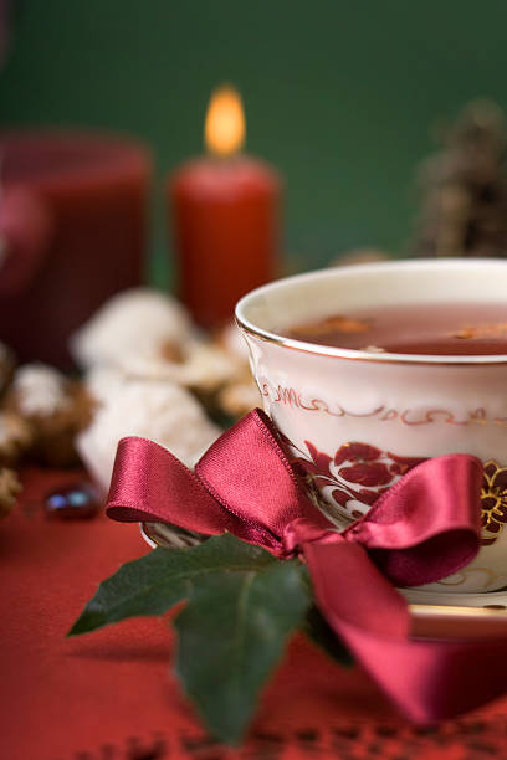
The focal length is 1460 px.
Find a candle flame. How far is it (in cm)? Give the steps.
Location: (225, 122)
Edge pixels: (223, 154), (226, 85)
Size in pixels = √((226 − 223)² + (154 − 85)²) = 69 px
Real size ≈ 3.1 cm
Depth = focal length × real size ÷ size in pixels = 1460 × 3.1 ÷ 69 = 65.6 cm
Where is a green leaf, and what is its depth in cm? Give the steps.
Location: (165, 579)
Edge pixels: (68, 633), (257, 547)
Size in pixels = √((257 − 68)² + (633 − 547)²) = 208 px
Real size ≈ 4.1 cm
Depth = focal length × real size ÷ size in pixels = 1460 × 4.1 ÷ 208 = 28.8 cm
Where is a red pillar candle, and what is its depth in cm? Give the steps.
Location: (223, 216)
Edge pixels: (215, 325), (228, 87)
Size in pixels = √((228 − 215)² + (325 − 87)²) = 238 px
Real size ≈ 10.3 cm
Depth = focal length × real size ÷ size in pixels = 1460 × 10.3 ÷ 238 = 63.2 cm
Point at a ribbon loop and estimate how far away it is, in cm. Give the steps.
Location: (332, 559)
Edge pixels: (119, 447), (440, 578)
Size in pixels = √((440 − 119)² + (578 − 447)²) = 347 px
Real size ≈ 7.1 cm
Depth = focal length × real size ÷ size in pixels = 1460 × 7.1 ÷ 347 = 29.9 cm
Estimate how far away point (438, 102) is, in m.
0.788
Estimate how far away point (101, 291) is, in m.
0.540
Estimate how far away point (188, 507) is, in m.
0.318
